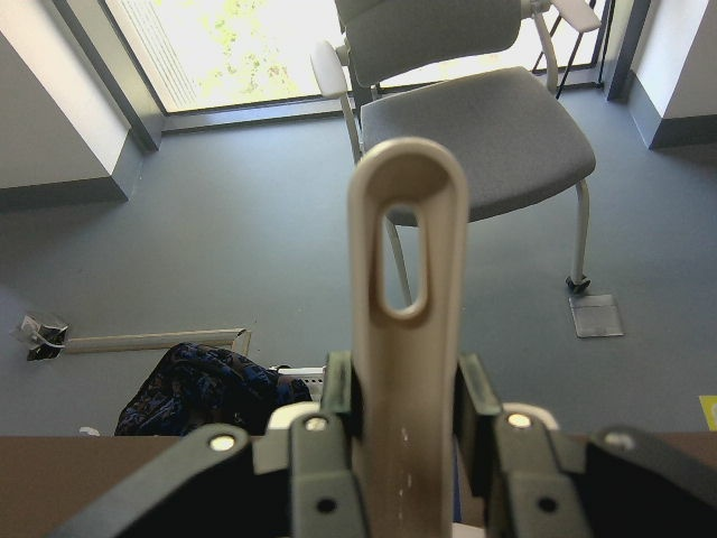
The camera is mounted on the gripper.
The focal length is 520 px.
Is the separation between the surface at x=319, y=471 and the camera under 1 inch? nope
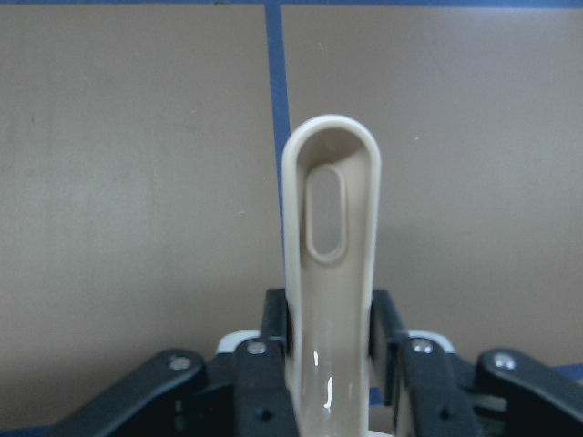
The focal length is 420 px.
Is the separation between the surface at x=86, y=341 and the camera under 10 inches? yep
